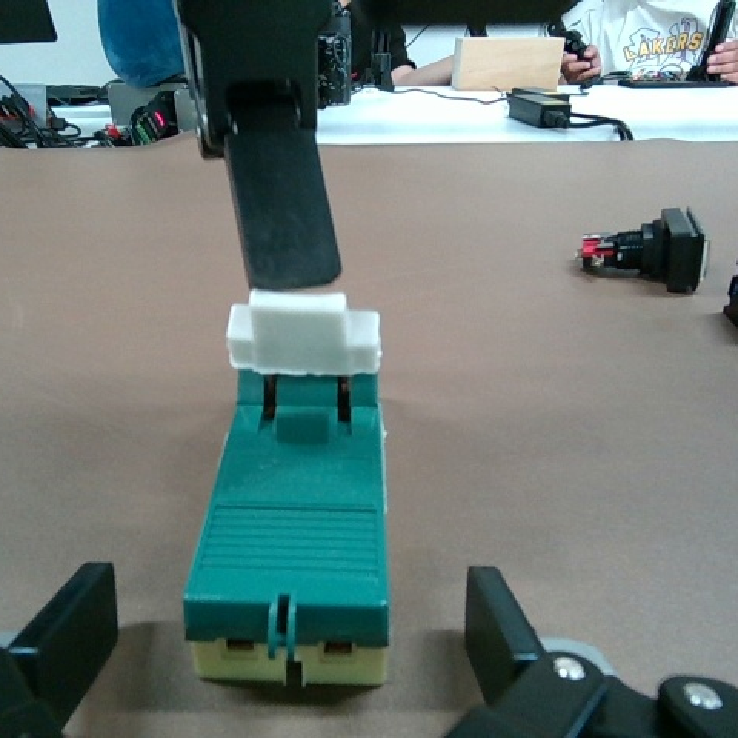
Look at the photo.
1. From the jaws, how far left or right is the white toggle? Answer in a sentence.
To be in line with the white toggle, the fingertips should slide 0.4 cm right.
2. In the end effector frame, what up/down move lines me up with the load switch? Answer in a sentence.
In the gripper's frame, the load switch sits relative to its pointing line, up or down, at 2.9 cm up.
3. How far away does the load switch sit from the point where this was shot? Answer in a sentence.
Judging by eye, the load switch is 14.0 cm from the camera.
